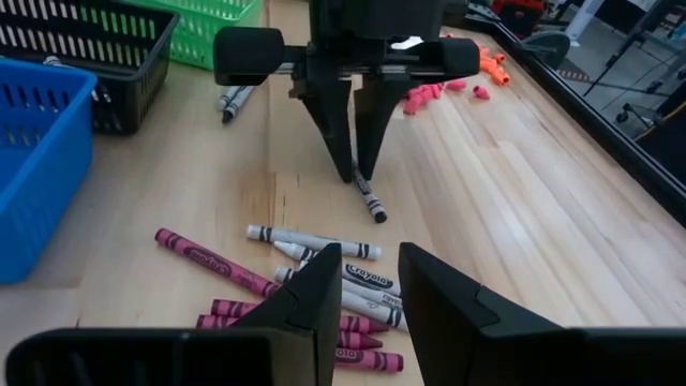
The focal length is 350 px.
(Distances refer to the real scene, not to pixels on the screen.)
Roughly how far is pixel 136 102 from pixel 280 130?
4.09 inches

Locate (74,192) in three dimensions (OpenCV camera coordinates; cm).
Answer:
(-15.4, -0.1, 19.9)

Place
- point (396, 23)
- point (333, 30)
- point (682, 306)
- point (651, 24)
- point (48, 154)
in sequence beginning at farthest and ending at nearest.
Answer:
point (651, 24), point (682, 306), point (333, 30), point (396, 23), point (48, 154)

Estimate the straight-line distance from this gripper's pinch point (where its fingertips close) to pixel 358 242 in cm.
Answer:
10.7

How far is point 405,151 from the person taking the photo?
0.309 meters

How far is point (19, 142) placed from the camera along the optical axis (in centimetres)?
20.5

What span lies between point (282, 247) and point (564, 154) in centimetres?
33.2

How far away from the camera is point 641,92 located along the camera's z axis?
2853mm

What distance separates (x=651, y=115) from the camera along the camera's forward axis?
2.358 m

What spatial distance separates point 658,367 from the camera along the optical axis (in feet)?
0.119

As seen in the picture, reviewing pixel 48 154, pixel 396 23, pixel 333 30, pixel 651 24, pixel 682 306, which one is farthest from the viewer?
pixel 651 24

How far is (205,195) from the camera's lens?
22.3 centimetres

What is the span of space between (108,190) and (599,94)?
134.82 inches

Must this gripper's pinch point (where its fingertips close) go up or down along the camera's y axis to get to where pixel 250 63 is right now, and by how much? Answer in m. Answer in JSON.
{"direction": "up", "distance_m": 0.096}

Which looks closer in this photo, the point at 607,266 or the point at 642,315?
the point at 642,315

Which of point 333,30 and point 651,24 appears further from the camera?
point 651,24

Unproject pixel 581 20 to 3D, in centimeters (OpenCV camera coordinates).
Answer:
(224.2, -161.6, 321.1)

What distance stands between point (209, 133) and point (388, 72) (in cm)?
14.1

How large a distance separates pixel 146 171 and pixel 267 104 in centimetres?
12.2

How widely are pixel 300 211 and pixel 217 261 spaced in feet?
0.213

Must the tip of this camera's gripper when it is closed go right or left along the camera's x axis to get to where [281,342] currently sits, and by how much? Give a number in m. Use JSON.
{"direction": "left", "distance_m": 0.017}

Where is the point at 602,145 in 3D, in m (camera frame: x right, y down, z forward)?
(0.308, -0.058, 0.405)

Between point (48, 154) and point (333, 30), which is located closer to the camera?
point (48, 154)

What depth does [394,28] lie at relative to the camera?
7.52 inches

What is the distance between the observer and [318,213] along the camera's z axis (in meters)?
0.235

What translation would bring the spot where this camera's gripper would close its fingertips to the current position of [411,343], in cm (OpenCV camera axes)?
(2.7, 6.1, 7.6)

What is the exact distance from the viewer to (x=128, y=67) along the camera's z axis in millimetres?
295
